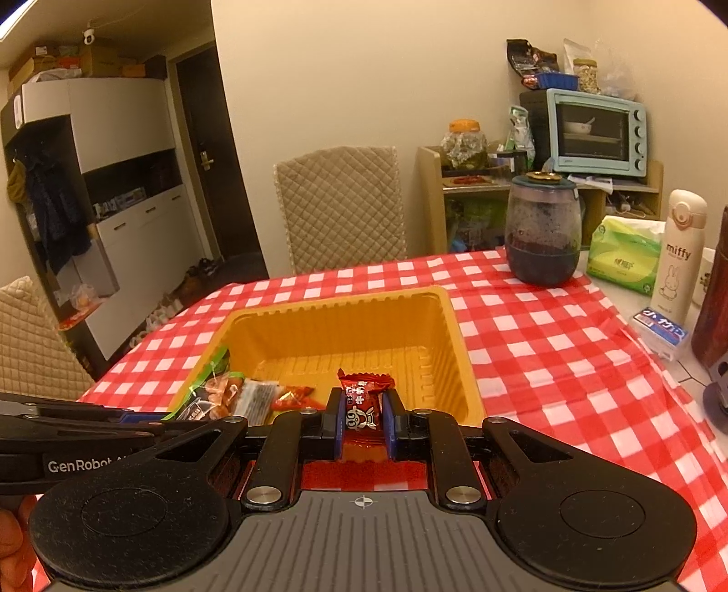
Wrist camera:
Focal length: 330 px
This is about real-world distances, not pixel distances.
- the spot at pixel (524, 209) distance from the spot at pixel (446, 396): 32.2 cm
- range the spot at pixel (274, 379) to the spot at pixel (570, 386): 34.4 cm
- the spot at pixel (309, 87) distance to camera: 114.2 cm
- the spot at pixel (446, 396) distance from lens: 30.3 cm
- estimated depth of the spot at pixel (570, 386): 30.8 cm
